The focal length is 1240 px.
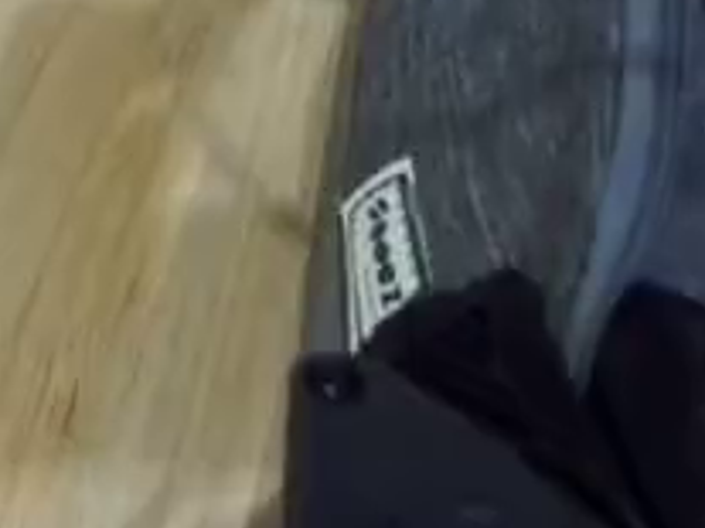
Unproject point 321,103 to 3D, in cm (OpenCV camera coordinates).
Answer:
(-0.8, -4.0, 30.6)

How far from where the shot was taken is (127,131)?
291 millimetres

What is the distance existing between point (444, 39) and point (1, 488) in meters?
0.123

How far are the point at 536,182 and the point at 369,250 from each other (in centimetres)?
3.6

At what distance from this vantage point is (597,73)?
21.8 centimetres

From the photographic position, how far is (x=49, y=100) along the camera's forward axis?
29.1 cm

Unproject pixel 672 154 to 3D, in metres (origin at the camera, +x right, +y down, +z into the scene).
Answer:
(0.055, -0.019, 0.218)

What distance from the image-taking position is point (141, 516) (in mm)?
240

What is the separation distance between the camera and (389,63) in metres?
0.257

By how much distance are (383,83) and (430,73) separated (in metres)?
0.016

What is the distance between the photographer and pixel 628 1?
8.33 inches

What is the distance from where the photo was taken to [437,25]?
0.248m

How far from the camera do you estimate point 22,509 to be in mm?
236

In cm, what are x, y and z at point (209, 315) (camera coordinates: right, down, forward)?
(-3.1, 1.1, 26.8)

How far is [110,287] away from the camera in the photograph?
267 millimetres

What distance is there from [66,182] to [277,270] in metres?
0.053
